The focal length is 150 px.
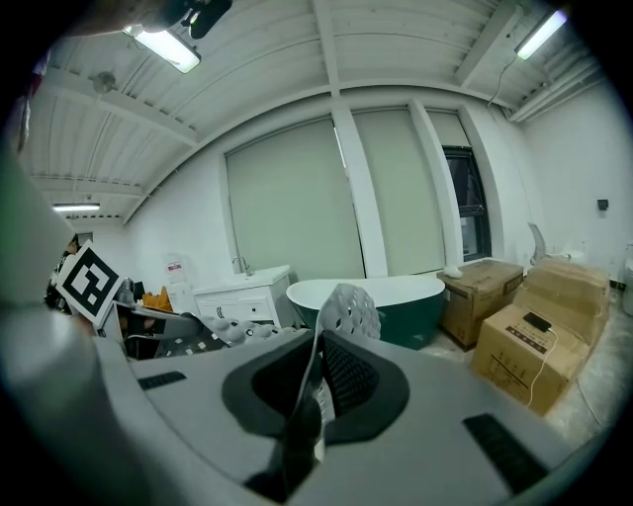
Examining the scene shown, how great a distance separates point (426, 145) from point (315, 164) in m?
1.373

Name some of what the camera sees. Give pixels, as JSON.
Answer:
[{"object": "mat", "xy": [347, 317]}, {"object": "green-and-white bathtub", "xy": [380, 302]}]

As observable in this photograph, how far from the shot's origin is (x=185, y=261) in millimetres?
1812

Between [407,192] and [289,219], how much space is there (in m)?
1.417

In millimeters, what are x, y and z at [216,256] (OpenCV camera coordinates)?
(-1350, 3, 1722)

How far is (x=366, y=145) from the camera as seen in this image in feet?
4.799

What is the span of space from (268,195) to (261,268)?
91.6 centimetres

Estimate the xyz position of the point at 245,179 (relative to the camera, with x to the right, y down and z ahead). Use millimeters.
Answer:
(-949, -993, 1682)

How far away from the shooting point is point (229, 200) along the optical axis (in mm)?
1746

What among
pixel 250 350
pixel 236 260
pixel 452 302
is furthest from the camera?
pixel 236 260

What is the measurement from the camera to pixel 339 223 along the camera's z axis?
1.649 m

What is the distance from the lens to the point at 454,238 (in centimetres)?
131.5

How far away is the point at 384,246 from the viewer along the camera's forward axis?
5.281 feet

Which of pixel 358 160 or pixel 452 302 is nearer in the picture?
pixel 452 302

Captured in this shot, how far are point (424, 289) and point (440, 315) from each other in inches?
11.86

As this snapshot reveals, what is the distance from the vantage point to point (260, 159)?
5.321 feet

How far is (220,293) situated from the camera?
1.228 metres

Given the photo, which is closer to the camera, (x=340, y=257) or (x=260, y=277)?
(x=260, y=277)
